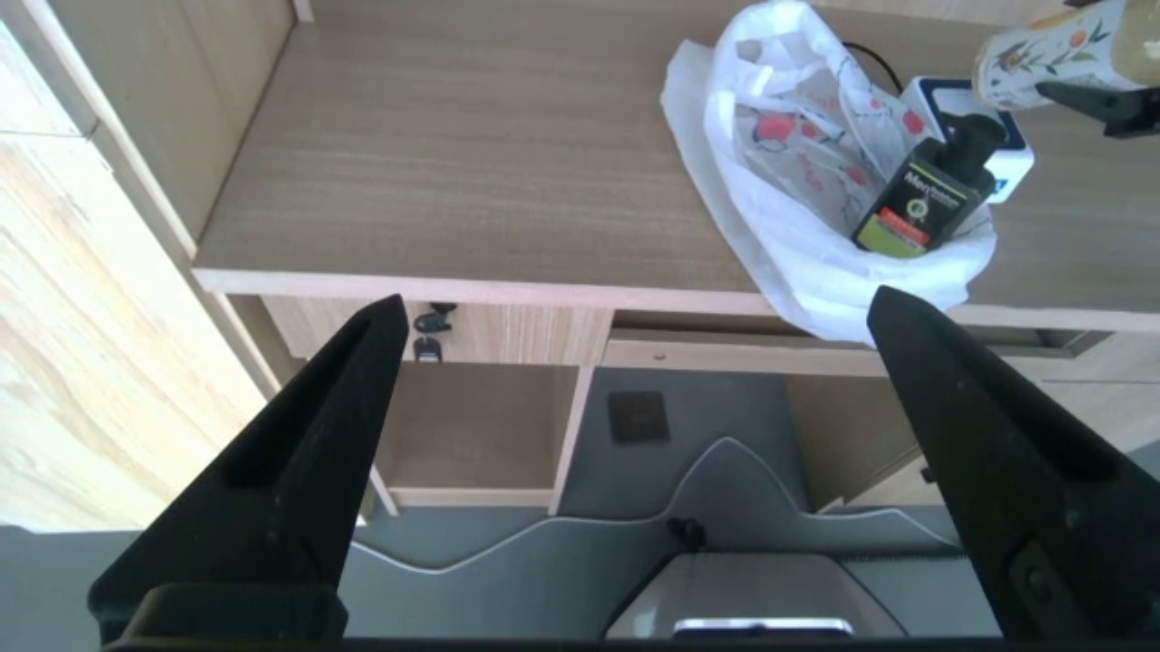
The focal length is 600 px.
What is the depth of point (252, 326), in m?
0.528
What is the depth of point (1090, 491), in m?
0.077
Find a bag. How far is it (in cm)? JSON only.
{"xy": [800, 142], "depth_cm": 59.3}
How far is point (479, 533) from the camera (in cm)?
102.3
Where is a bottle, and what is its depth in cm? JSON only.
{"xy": [939, 187], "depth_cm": 45.0}
